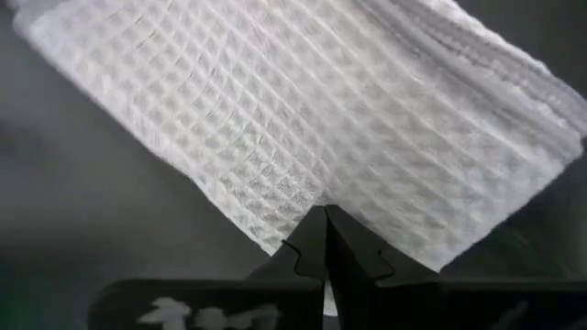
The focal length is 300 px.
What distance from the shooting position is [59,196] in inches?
6.79

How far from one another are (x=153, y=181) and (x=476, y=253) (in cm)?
14.3

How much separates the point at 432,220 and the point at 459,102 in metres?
0.040

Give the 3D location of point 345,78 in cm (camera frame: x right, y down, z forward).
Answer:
(1.8, -3.1, 10.5)

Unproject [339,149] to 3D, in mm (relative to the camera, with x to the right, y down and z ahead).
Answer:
(17, -6, 109)

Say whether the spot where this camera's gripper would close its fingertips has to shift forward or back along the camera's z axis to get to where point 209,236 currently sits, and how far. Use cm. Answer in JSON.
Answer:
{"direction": "forward", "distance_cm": 3.2}

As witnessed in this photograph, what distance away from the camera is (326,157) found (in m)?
0.111

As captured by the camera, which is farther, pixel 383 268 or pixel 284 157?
pixel 284 157

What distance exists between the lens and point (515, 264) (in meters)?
0.100

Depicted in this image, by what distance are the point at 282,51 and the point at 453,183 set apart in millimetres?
76

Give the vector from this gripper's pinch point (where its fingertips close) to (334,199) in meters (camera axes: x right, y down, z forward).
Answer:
(0.004, -0.007, 0.003)

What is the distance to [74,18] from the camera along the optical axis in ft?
0.437

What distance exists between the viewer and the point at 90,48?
0.133 m

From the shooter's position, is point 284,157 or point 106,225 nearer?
point 284,157

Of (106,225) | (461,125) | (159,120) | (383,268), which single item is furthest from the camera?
(106,225)

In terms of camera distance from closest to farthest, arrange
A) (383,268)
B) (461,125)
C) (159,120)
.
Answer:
(383,268), (461,125), (159,120)

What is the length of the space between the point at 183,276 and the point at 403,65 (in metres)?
0.137

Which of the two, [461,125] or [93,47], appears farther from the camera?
[93,47]

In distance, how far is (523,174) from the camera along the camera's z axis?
93 mm

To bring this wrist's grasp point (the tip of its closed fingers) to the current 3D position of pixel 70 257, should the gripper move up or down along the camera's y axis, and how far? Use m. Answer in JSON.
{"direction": "down", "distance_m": 0.035}

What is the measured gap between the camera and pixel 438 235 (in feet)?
0.336

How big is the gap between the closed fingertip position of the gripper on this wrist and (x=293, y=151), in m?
0.028

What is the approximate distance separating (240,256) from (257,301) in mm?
107

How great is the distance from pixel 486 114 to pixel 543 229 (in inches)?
1.68

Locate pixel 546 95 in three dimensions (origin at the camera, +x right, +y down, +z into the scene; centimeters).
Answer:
(7.4, -2.1, 8.7)

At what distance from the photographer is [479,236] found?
0.100 meters

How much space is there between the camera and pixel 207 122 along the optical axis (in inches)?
4.86
